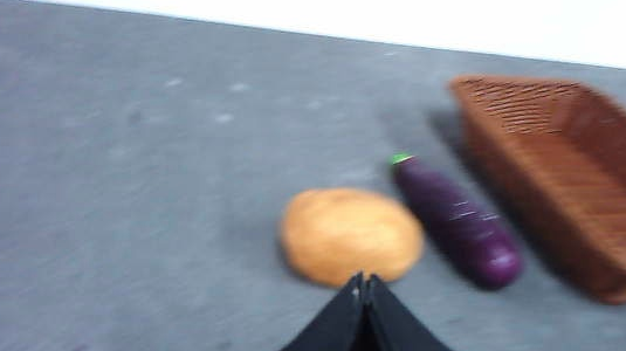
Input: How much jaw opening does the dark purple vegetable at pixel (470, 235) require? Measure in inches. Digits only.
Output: 1.6
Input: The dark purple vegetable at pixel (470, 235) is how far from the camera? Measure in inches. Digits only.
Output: 14.4
